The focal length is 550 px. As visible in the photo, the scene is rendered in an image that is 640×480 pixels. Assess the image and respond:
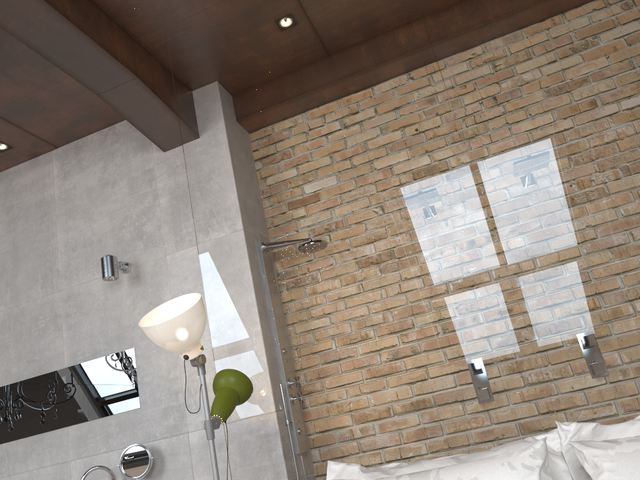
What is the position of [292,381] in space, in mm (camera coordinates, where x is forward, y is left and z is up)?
(2503, 126, -639)

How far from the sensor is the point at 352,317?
2484 millimetres

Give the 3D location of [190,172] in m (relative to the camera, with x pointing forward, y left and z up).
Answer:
(2.98, 0.70, 0.36)

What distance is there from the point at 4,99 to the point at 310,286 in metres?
2.52

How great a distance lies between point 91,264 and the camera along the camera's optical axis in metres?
3.84

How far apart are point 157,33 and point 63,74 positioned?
0.69 meters

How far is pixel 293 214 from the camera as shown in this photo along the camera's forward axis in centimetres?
271

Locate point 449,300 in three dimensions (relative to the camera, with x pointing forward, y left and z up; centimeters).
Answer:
(236, -55, -26)

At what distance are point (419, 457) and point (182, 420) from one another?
64.9 inches

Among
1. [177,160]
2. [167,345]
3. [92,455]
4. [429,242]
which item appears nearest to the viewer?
[167,345]

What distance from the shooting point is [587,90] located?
239 cm

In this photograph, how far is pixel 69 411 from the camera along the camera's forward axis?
3.60m

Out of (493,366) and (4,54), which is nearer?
(493,366)

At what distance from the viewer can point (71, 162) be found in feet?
13.6

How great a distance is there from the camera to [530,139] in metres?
2.42

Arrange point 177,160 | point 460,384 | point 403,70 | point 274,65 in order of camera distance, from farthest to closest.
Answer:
point 177,160 → point 274,65 → point 403,70 → point 460,384

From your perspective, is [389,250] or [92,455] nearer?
[389,250]

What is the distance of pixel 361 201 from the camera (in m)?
2.61

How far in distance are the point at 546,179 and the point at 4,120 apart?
349 centimetres

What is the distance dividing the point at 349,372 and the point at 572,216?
1144 millimetres

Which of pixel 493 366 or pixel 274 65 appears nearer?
pixel 493 366

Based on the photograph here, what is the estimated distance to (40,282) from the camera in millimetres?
3955

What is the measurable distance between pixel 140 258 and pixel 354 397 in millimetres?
1974
